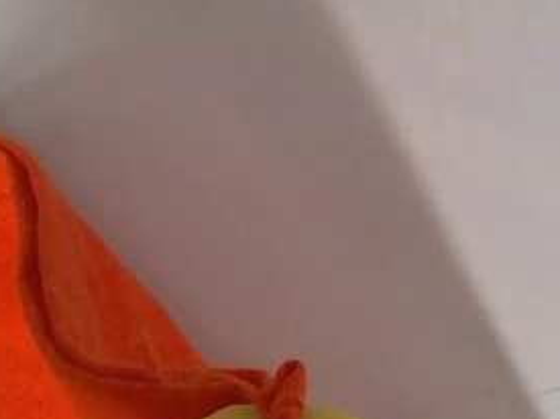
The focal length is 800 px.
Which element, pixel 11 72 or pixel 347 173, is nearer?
pixel 11 72

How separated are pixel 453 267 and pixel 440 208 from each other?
0.021 metres

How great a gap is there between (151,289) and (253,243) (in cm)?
2.9

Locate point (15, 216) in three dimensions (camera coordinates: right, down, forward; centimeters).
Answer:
(-5.5, 0.1, 16.7)

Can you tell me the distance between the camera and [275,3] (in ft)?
0.613

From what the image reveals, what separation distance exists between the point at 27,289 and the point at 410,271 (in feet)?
0.375

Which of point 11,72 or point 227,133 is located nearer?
point 11,72

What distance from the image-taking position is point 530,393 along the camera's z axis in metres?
0.282

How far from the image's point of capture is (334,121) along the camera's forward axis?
0.206 meters

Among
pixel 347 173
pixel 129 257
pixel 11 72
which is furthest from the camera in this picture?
pixel 347 173

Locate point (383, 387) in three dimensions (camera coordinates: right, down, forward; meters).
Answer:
(0.031, 0.053, 0.245)

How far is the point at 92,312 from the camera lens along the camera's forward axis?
0.168 m

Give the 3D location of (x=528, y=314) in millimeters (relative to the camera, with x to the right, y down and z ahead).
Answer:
(82, 34, 267)

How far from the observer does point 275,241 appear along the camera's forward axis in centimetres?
20.9

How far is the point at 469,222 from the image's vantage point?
0.790 feet

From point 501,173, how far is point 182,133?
0.344 feet

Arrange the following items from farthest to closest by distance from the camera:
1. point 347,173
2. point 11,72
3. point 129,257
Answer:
point 347,173
point 129,257
point 11,72

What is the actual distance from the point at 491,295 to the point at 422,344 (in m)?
0.028

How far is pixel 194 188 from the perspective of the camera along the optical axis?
19.2cm

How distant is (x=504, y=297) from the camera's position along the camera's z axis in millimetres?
259

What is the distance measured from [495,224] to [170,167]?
4.32 inches

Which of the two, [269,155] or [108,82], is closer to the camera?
[108,82]

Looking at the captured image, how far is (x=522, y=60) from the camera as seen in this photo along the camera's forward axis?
0.756 feet
